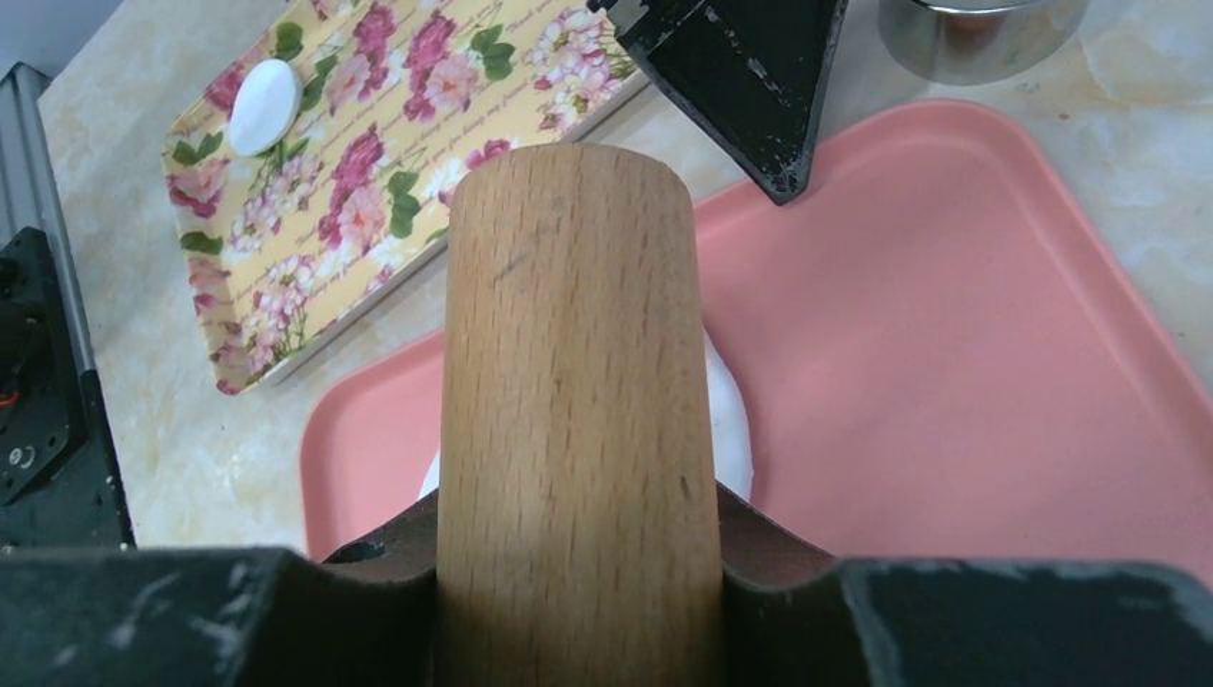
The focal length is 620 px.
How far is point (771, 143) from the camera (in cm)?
20.3
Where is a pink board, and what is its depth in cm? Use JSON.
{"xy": [979, 407], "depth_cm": 18.7}
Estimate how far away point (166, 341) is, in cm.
36.0
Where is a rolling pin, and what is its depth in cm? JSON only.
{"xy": [578, 536], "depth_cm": 6.4}
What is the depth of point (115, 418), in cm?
36.2
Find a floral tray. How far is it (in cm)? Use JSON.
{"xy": [448, 82], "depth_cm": 31.1}
